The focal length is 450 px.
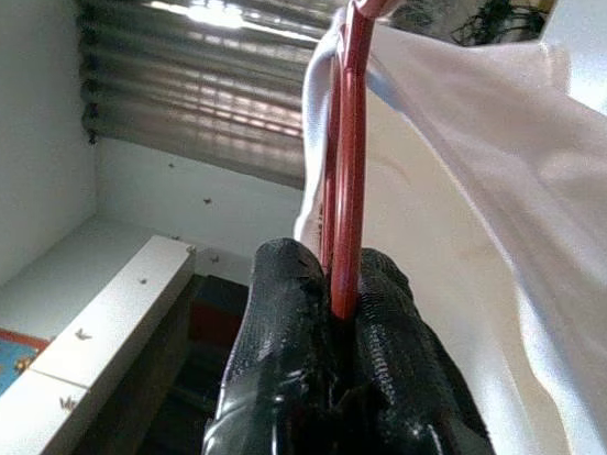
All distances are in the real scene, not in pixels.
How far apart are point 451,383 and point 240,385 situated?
28mm

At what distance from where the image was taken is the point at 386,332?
6.3 centimetres

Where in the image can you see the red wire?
[345,185]

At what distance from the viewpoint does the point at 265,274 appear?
73mm

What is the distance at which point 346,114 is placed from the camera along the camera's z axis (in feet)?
0.239

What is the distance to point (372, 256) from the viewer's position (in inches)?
3.16

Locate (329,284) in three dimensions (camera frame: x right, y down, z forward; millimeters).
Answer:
(4, 9, 73)

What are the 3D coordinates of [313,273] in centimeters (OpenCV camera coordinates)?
(0.2, 0.8, 7.4)

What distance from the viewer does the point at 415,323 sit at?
6.5cm

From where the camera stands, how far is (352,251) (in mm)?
72

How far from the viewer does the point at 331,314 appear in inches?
2.71

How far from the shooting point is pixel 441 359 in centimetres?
6.2
